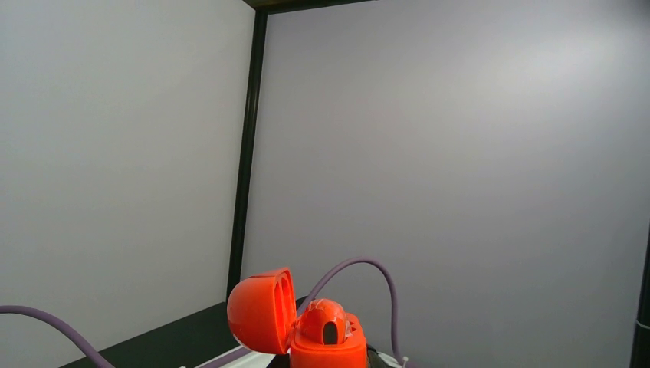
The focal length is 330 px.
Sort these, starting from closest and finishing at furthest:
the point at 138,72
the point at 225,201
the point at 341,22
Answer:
1. the point at 138,72
2. the point at 341,22
3. the point at 225,201

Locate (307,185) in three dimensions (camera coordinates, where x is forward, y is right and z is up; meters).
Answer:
(1.005, -0.060, 0.005)

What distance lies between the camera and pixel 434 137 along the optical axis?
838 mm

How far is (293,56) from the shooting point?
1039mm

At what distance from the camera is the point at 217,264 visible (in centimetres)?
106.1

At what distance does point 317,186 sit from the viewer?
0.99 meters

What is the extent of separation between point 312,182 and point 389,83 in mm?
355

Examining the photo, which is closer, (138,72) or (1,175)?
(1,175)

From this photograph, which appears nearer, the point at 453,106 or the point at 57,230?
the point at 57,230

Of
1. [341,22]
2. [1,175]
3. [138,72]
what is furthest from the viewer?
[341,22]

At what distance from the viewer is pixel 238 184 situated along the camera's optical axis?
1.10 meters

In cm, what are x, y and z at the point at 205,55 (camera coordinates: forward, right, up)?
(90.5, -33.5, 35.7)

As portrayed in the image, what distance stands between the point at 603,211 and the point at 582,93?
25.1 centimetres

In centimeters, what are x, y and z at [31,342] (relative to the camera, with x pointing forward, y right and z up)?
(63.6, -57.0, -30.0)

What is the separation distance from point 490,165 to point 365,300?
18.72 inches

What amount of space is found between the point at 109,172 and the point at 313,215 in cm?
52.5

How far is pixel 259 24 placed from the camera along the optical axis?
1068 mm

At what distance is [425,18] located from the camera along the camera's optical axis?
33.68 inches

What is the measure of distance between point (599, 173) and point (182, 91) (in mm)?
977

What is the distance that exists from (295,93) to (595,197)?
0.81m

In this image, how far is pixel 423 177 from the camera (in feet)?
2.79

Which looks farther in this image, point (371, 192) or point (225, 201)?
point (225, 201)

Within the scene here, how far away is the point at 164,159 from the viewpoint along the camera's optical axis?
83.7 centimetres
